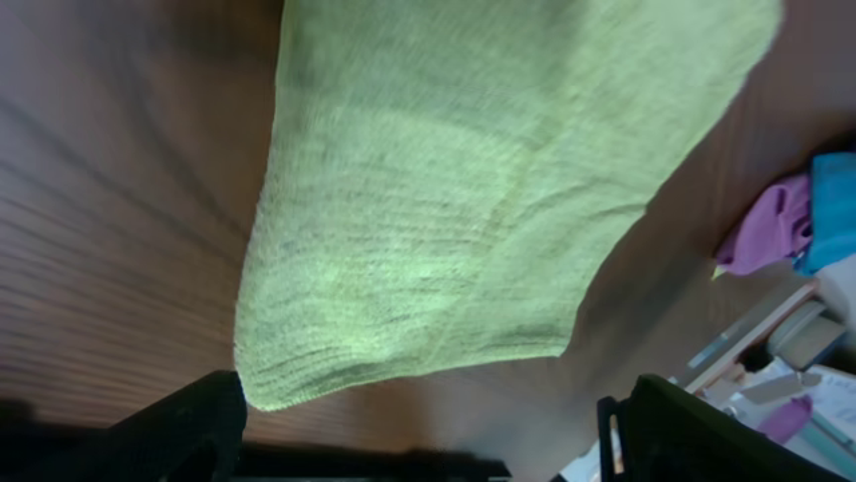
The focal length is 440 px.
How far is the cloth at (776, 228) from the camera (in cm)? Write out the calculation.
Physical span ≈ 13.4 cm
Edge pixels: (741, 275), (810, 186)
Span in pixels = √((810 - 741)² + (275 - 186)²) = 113 px
Distance = focal length · physical span / span in pixels = 440 · 13.4 / 113 = 52.2 cm
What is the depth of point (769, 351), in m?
1.205
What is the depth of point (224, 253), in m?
0.184
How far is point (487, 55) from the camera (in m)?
0.188
